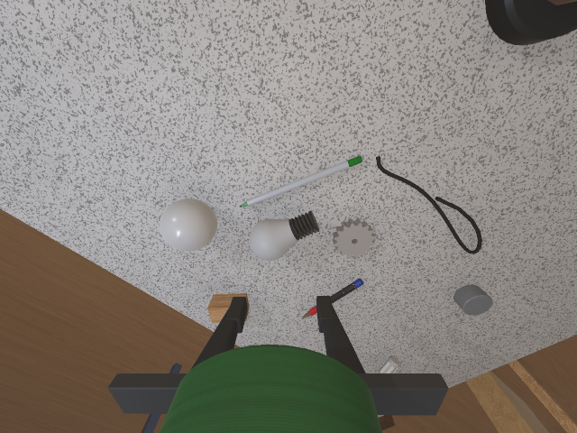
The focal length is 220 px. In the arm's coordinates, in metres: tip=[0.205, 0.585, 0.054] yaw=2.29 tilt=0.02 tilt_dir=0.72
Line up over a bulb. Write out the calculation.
Bulb: at (280, 234)
Where the gripper would land: (286, 225)
Offset right in the picture ≈ -0.006 m
Offset up in the picture ≈ -0.007 m
Picture right, in the arm's axes = (cos(yaw), sin(yaw)) = (cos(2.29), sin(2.29)) = (-0.659, 0.752)
Picture up, in the arm's axes = (-sin(yaw), cos(yaw)) = (-0.752, -0.659)
Move = offset right · picture right + offset up · picture up = -0.006 · (-0.659, 0.752) + (-0.007) · (-0.752, -0.659) = (0.009, 0.000) m
Target = tip + move = (0.205, 0.585) + (0.009, 0.000) = (0.214, 0.585) m
Distance to move = √(0.009² + 0.000²) = 0.009 m
Lined up before moving (within 0.02 m)? 0.009 < 0.02, so yes
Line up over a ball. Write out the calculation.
Ball: at (187, 225)
Where the gripper would land: (286, 225)
Offset right in the picture ≈ -0.094 m
Offset up in the picture ≈ 0.014 m
Picture right, in the arm's axes = (cos(yaw), sin(yaw)) = (cos(2.29), sin(2.29)) = (-0.659, 0.752)
Picture up, in the arm's axes = (-sin(yaw), cos(yaw)) = (-0.752, -0.659)
Move = offset right · picture right + offset up · picture up = -0.094 · (-0.659, 0.752) + 0.014 · (-0.752, -0.659) = (0.051, -0.080) m
Target = tip + move = (0.205, 0.585) + (0.051, -0.080) = (0.256, 0.505) m
Distance to move = √(0.051² + (-0.080)²) = 0.095 m
Lined up before moving (within 0.02 m)? 0.095 ≥ 0.02, so no
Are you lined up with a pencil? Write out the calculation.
Pencil: at (338, 295)
Where the gripper would land: (286, 225)
Offset right in the picture ≈ 0.067 m
Offset up in the picture ≈ -0.124 m
Picture right, in the arm's axes = (cos(yaw), sin(yaw)) = (cos(2.29), sin(2.29)) = (-0.659, 0.752)
Picture up, in the arm's axes = (-sin(yaw), cos(yaw)) = (-0.752, -0.659)
Move = offset right · picture right + offset up · picture up = 0.067 · (-0.659, 0.752) + (-0.124) · (-0.752, -0.659) = (0.049, 0.132) m
Target = tip + move = (0.205, 0.585) + (0.049, 0.132) = (0.254, 0.717) m
Distance to move = √(0.049² + 0.132²) = 0.141 m
Lined up (within 0.02 m)? 0.141 ≥ 0.02, so no
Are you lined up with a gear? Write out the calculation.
Gear: at (358, 235)
Where the gripper would land: (286, 225)
Offset right in the picture ≈ 0.083 m
Offset up in the picture ≈ -0.025 m
Picture right, in the arm's axes = (cos(yaw), sin(yaw)) = (cos(2.29), sin(2.29)) = (-0.659, 0.752)
Picture up, in the arm's axes = (-sin(yaw), cos(yaw)) = (-0.752, -0.659)
Move = offset right · picture right + offset up · picture up = 0.083 · (-0.659, 0.752) + (-0.025) · (-0.752, -0.659) = (-0.036, 0.079) m
Target = tip + move = (0.205, 0.585) + (-0.036, 0.079) = (0.169, 0.664) m
Distance to move = √((-0.036)² + 0.079²) = 0.087 m
Lined up (within 0.02 m)? 0.087 ≥ 0.02, so no
